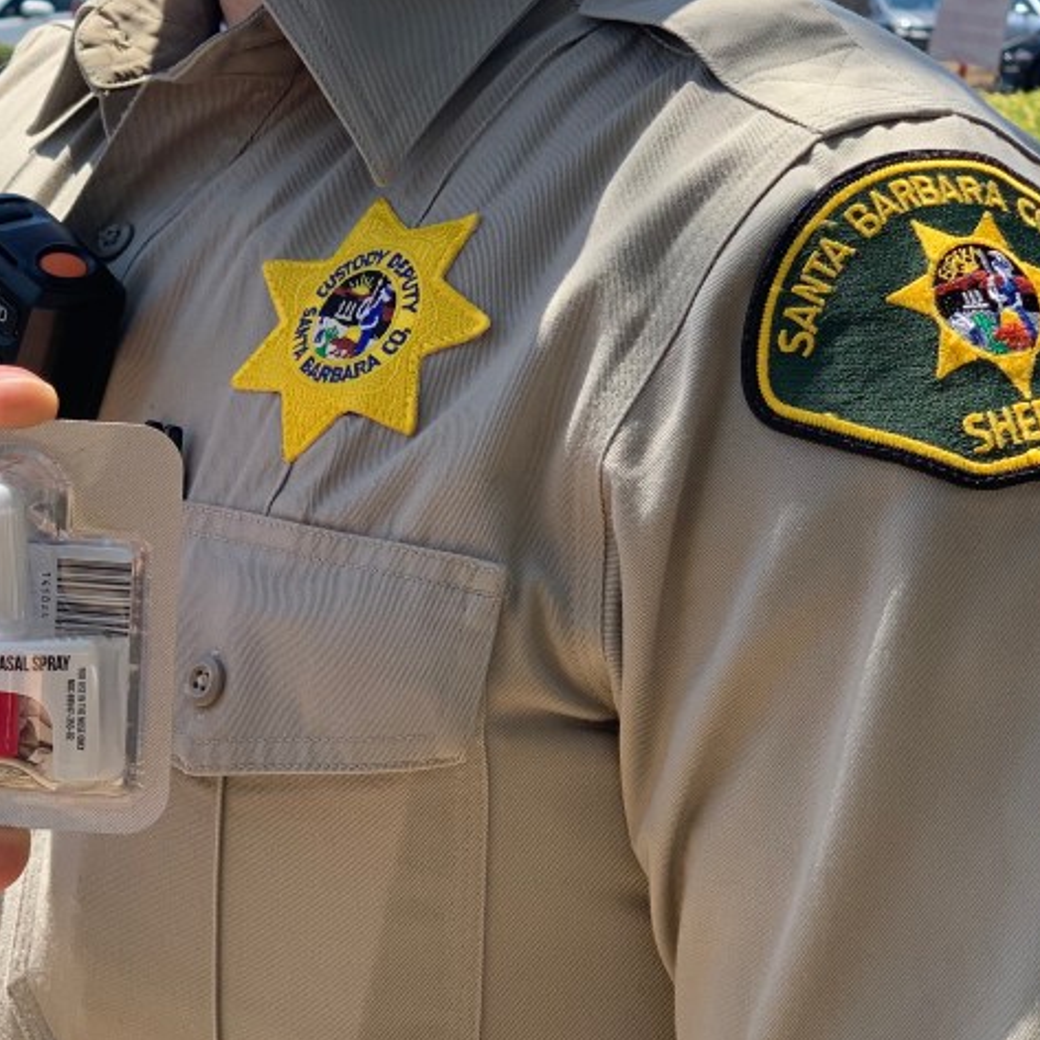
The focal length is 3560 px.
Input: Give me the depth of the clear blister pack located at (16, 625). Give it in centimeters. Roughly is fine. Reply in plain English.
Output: The depth of the clear blister pack located at (16, 625) is 88 cm.
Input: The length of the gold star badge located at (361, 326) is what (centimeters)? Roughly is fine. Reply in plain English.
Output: The object referred to as the gold star badge located at (361, 326) is roughly 7 cm long.
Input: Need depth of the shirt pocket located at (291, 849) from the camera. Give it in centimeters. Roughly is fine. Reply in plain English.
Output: In camera coordinates, the shirt pocket located at (291, 849) has a depth of 96 cm.
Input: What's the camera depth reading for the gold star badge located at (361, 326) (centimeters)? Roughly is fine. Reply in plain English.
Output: The range from the camera to the gold star badge located at (361, 326) is 96 cm.
